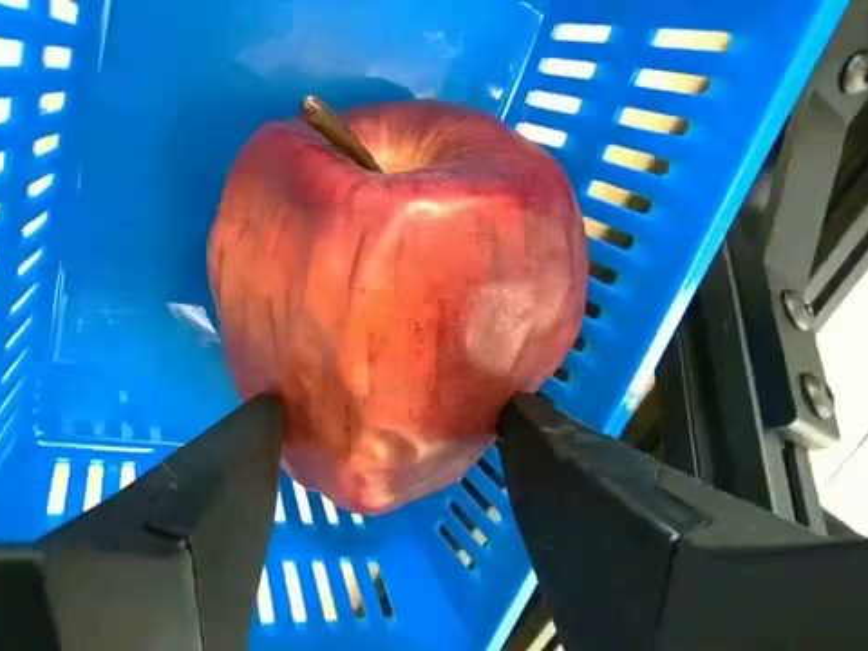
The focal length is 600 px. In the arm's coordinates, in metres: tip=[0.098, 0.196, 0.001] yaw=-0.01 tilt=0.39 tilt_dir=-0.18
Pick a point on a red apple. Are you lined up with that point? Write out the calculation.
Red apple: at (396, 299)
Spot straight below the gripper: (405, 426)
Offset right in the image ≈ -0.006 m
Offset up in the image ≈ 0.029 m
Image right, in the arm's axes = (cos(yaw), sin(yaw)) = (cos(-0.01), sin(-0.01)) = (1.000, -0.010)
Image up, in the arm's axes = (-sin(yaw), cos(yaw)) = (0.010, 1.000)
Move = offset right * image right + offset up * image up = -0.006 * (1.000, -0.010) + 0.029 * (0.010, 1.000) = (-0.006, 0.029) m
Goal = tip + move = (0.098, 0.196) + (-0.006, 0.029) = (0.092, 0.225) m
Distance to move = sqrt((-0.006)^2 + 0.029^2) = 0.030 m
Lined up (within 0.02 m)? 0.030 >= 0.02, so no
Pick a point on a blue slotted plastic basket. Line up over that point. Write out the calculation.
Blue slotted plastic basket: at (8, 290)
Spot straight below the gripper: (405, 426)
Offset right in the image ≈ -0.068 m
Offset up in the image ≈ 0.015 m
Image right, in the arm's axes = (cos(yaw), sin(yaw)) = (cos(-0.01), sin(-0.01)) = (1.000, -0.010)
Image up, in the arm's axes = (-sin(yaw), cos(yaw)) = (0.010, 1.000)
Move = offset right * image right + offset up * image up = -0.068 * (1.000, -0.010) + 0.015 * (0.010, 1.000) = (-0.068, 0.016) m
Goal = tip + move = (0.098, 0.196) + (-0.068, 0.016) = (0.030, 0.212) m
Distance to move = sqrt((-0.068)^2 + 0.016^2) = 0.070 m
Lined up before moving (within 0.02 m)? 0.070 >= 0.02, so no
